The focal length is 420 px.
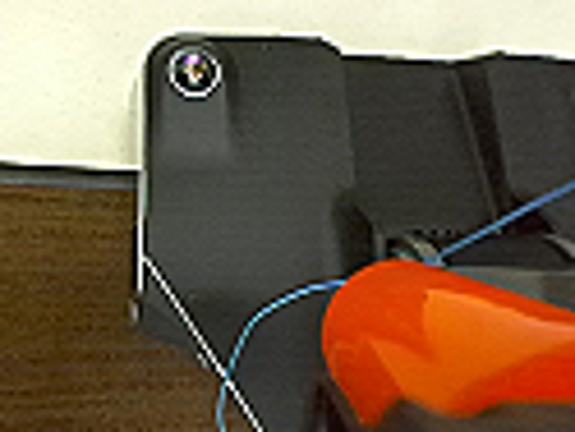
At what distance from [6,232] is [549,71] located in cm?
80.9

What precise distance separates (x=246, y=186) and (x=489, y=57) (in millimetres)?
361

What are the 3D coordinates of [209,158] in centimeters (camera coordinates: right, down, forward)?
(-8.1, -6.0, 43.0)

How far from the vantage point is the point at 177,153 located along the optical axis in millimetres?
423

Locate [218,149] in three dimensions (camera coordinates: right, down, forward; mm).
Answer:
(-73, -70, 434)

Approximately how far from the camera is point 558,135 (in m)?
0.54

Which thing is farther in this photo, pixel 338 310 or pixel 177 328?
pixel 177 328

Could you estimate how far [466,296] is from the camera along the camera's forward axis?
0.17 m

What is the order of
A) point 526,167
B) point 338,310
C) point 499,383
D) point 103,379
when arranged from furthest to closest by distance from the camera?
point 103,379 → point 526,167 → point 338,310 → point 499,383

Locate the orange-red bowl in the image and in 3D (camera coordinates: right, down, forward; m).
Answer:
[480, 346], at (0.067, 0.046, 0.149)

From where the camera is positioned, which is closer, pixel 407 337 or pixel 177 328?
pixel 407 337

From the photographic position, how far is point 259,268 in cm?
41.2

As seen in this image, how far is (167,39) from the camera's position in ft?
1.43

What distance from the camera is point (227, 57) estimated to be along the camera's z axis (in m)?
0.45

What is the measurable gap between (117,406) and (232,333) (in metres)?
0.37

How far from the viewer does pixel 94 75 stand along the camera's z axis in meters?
0.66

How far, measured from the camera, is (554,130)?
541mm

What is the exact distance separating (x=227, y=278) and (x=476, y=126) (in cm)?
37.5
